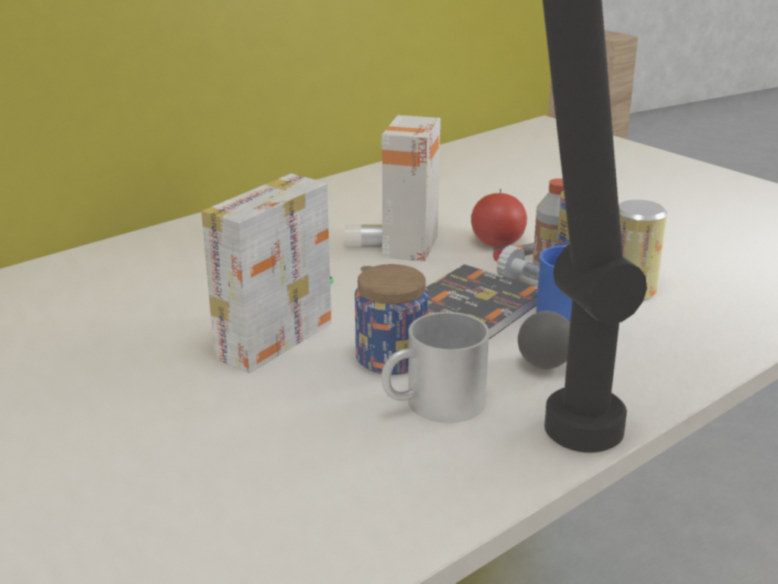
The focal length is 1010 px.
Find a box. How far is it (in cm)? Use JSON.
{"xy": [267, 270], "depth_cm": 115.6}
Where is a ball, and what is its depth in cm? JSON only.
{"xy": [544, 340], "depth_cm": 114.9}
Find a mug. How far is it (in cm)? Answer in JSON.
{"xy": [444, 371], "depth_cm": 106.0}
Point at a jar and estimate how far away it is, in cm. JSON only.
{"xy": [387, 313], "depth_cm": 113.4}
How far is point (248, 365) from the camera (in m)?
1.17
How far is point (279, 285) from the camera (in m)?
1.18
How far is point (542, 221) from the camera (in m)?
1.39
